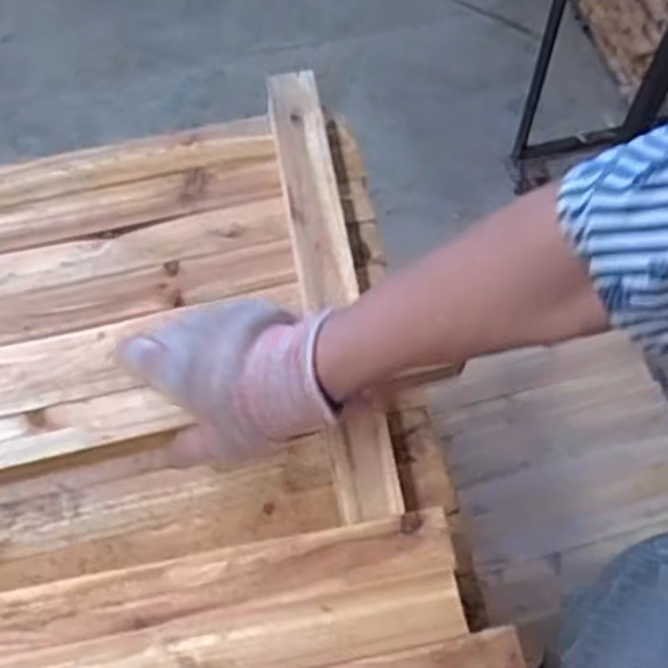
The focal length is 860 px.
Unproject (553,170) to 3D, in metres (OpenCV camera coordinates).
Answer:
(0.650, -0.490, 2.546)

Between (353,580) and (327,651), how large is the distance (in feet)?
0.150

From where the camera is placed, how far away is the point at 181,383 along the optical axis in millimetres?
557

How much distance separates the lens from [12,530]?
25.19 inches

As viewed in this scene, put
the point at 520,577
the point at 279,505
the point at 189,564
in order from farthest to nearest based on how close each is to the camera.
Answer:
the point at 520,577
the point at 279,505
the point at 189,564

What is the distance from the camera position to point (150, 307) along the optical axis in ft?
2.325

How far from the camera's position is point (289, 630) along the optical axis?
1.798 ft

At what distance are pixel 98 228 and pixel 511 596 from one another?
2.969ft

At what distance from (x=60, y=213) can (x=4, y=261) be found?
2.40 inches

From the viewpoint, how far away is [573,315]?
447mm

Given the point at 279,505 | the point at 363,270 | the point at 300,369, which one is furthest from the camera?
the point at 363,270

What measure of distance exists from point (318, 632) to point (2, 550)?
24.9cm

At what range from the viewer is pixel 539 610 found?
132.0 centimetres

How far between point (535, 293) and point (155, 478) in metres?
0.344

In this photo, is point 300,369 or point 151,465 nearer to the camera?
point 300,369

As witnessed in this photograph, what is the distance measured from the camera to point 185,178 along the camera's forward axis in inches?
29.45

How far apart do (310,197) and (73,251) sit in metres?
0.205

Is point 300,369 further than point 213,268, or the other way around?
point 213,268

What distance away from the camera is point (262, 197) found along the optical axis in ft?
2.441

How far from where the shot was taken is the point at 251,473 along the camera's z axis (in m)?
0.658

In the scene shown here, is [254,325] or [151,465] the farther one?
[151,465]

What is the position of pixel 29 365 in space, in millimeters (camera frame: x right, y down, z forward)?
(-243, 24, 685)

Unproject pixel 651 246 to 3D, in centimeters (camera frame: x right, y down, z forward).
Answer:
(13.2, -3.7, 36.0)
